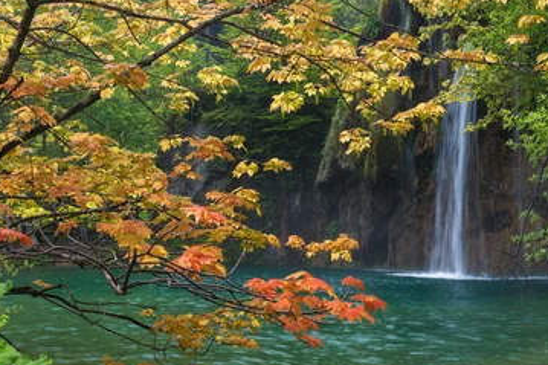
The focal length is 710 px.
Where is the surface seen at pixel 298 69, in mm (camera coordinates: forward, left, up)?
(5798, -194, 910)

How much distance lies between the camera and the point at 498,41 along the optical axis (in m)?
17.5

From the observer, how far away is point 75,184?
4833 millimetres

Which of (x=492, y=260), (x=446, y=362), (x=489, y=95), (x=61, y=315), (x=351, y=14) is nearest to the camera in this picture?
(x=446, y=362)

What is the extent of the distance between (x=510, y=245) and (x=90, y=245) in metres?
25.6

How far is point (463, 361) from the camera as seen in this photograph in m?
11.0

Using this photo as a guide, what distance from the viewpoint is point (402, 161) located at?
110ft

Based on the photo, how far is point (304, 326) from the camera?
499 cm

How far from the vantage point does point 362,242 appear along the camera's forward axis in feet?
118

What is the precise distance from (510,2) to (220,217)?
14.6 meters

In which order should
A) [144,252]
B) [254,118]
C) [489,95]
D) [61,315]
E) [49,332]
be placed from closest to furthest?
[144,252] → [49,332] → [61,315] → [489,95] → [254,118]

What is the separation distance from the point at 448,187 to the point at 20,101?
26.1 meters

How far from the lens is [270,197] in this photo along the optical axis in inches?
1650

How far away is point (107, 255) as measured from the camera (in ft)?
20.2

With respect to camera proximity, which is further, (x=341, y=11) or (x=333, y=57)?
(x=341, y=11)

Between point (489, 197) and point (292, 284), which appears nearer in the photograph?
point (292, 284)

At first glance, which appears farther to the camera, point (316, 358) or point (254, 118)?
point (254, 118)

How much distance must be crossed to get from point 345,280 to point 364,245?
101 feet

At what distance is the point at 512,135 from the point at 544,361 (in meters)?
18.4

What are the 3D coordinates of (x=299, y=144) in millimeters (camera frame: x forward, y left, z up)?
(40301, -1444, 2137)

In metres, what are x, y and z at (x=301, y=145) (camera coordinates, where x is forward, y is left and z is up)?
(40.30, -1.53, 2.05)

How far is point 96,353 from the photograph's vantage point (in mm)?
10912

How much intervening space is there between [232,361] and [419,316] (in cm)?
648
